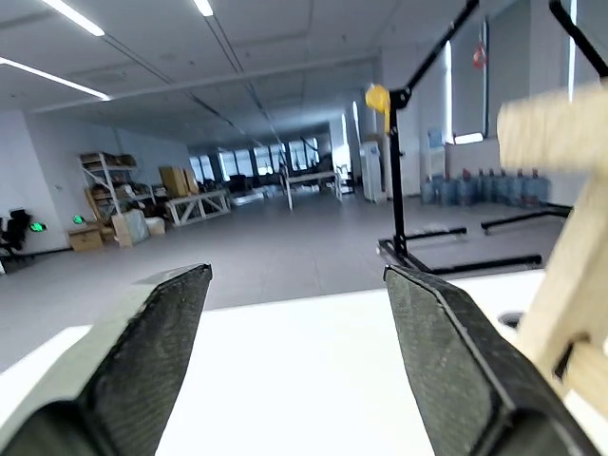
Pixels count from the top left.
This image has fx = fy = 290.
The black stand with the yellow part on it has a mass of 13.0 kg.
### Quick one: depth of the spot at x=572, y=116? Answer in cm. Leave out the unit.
9.6

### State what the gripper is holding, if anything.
Nothing

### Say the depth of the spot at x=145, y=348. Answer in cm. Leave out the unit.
6.2

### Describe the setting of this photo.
It is a large, open indoor workspace with a grey floor and strip lights on the ceiling.

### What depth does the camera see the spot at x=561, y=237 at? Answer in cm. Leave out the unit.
13.1

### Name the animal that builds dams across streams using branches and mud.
The beaver

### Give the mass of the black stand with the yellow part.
The black stand has a mass of 13.0 kg.

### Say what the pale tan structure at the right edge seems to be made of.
It seems to be made of wood.

